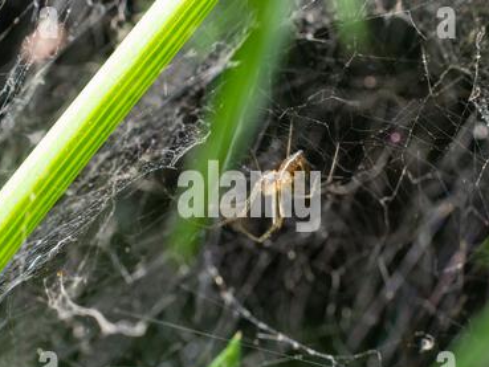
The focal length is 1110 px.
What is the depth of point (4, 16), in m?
0.15
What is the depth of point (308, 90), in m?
0.13
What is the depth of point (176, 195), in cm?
14.1
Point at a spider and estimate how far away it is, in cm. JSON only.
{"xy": [273, 191], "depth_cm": 13.4}
